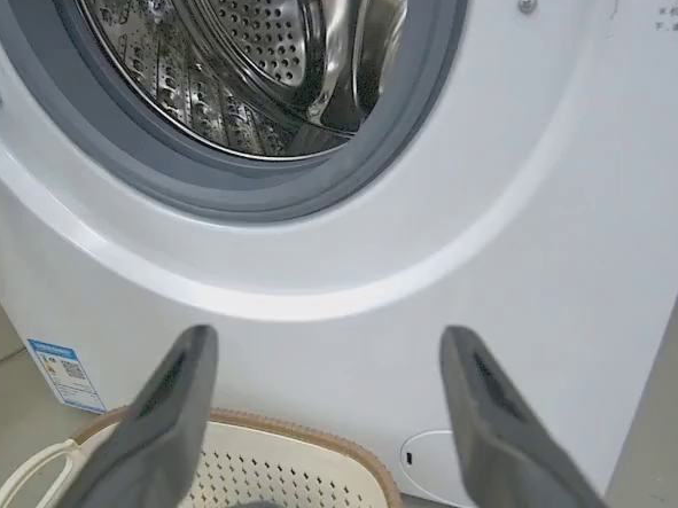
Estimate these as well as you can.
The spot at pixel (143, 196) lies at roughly 458 millimeters from the camera.
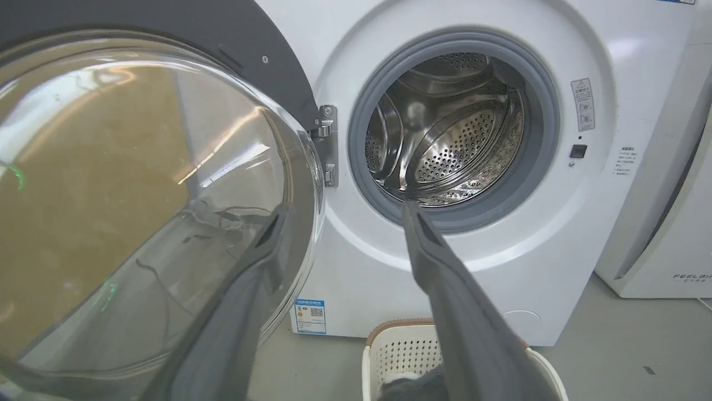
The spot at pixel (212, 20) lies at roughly 238 millimeters from the camera.
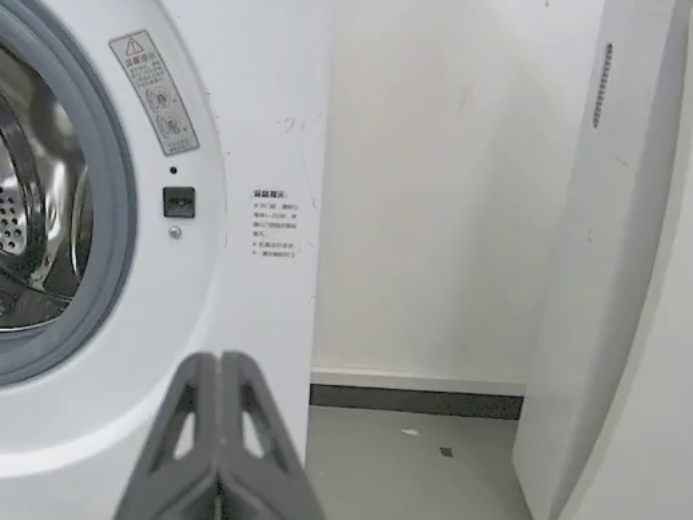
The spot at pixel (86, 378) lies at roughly 501 millimeters from the camera.
